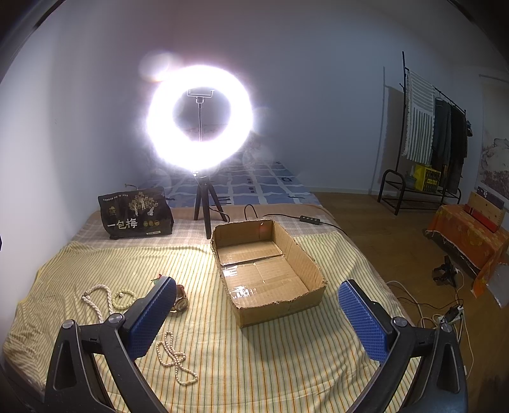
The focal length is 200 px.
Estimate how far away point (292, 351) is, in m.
0.26
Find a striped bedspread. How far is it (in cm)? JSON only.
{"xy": [306, 360], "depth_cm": 24.4}
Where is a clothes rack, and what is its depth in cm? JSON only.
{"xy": [398, 202], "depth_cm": 150.1}
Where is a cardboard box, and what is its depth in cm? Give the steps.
Pixel: (271, 280)
Opposite edges: (222, 280), (305, 252)
Span in the image = √((305 − 222)² + (280 − 252)²) = 88 px
Real span ≈ 18.7 cm
Distance from the camera = focal length × real span ÷ span in the image = 200 × 18.7 ÷ 88 = 42.5 cm
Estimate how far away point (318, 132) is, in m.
1.69
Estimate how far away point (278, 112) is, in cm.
157.7
